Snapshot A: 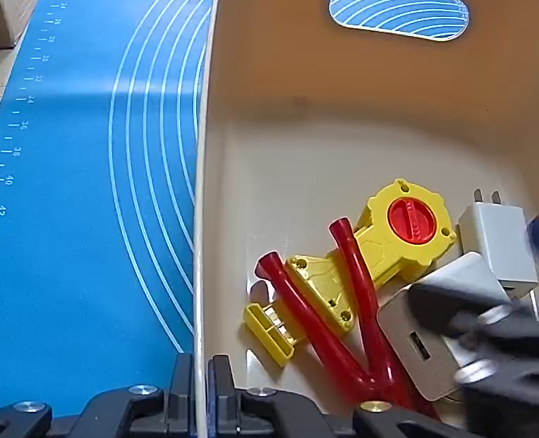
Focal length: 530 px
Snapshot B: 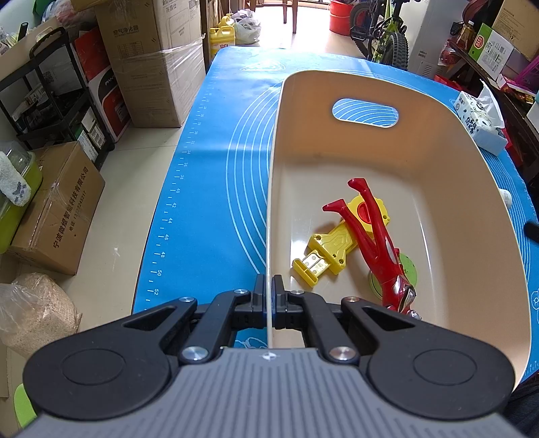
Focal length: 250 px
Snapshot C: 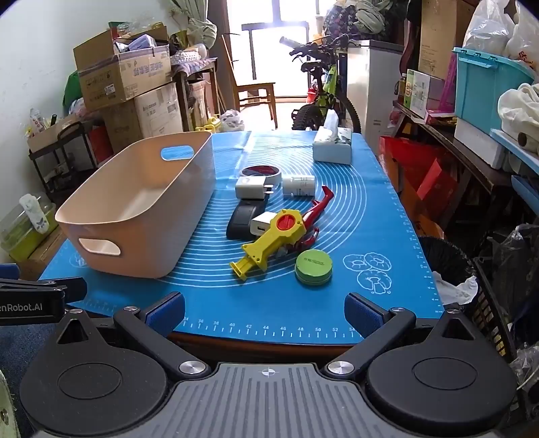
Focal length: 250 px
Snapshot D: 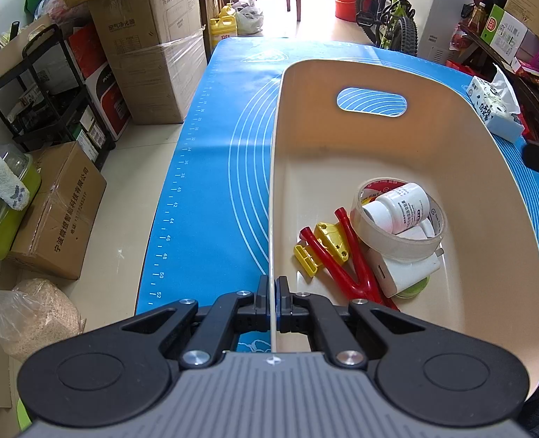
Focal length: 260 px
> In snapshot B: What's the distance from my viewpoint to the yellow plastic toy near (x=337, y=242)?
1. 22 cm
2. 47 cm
1.
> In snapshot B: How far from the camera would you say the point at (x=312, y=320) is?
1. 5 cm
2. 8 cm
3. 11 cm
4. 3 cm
2.
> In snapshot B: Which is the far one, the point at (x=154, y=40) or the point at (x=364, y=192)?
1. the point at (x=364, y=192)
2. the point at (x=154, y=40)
2.
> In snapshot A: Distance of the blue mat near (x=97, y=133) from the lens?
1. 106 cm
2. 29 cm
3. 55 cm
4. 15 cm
2.
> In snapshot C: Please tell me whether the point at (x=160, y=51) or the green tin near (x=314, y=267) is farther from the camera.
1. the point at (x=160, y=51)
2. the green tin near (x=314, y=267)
1.
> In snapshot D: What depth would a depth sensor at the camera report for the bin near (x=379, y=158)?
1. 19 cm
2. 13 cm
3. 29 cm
3.
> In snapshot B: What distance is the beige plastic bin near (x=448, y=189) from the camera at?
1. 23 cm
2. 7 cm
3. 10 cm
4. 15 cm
1.
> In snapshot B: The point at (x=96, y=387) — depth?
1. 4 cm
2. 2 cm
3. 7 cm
1.
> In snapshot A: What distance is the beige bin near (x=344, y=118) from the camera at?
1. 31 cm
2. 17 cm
1.
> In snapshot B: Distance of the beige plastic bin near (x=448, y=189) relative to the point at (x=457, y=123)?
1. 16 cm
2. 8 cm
2.
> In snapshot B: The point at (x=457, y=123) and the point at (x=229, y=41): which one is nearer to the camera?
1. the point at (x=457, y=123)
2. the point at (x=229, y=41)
1.
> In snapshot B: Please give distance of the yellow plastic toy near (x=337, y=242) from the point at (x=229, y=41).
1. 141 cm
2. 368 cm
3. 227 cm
1.
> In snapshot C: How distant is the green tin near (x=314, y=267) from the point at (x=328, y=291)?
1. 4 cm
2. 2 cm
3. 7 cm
1.
